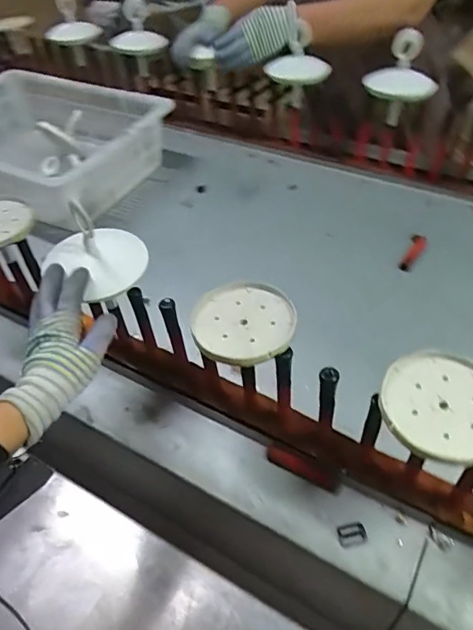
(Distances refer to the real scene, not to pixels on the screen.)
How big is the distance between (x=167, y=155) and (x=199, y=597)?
35.62 inches

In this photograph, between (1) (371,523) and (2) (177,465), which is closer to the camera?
(1) (371,523)

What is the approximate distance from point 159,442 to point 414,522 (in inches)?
12.62

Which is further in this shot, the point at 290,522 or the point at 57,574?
the point at 57,574

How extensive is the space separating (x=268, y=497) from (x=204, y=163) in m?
0.76

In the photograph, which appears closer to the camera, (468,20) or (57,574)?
(57,574)

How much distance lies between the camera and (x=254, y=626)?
634mm

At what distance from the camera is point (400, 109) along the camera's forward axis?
0.91 metres

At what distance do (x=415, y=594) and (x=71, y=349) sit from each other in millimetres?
435

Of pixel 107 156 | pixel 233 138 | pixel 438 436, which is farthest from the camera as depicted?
pixel 233 138

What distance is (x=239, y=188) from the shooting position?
1035mm

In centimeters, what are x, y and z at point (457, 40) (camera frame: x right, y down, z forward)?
(90.7, -112.5, 195.9)

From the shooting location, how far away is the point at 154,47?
1094 millimetres

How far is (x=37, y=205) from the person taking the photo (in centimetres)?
94.3

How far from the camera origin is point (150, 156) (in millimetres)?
1048

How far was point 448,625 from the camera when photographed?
1.551 ft

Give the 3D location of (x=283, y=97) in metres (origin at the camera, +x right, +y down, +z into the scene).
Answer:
(0.097, -0.447, 0.988)

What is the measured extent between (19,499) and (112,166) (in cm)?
64.7

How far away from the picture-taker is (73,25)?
116.0 centimetres

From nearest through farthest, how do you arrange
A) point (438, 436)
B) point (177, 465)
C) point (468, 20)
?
point (438, 436)
point (177, 465)
point (468, 20)

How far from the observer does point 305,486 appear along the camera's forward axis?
1.870 ft

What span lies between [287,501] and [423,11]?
102.2cm

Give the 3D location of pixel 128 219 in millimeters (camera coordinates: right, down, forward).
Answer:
(-222, -197, 992)
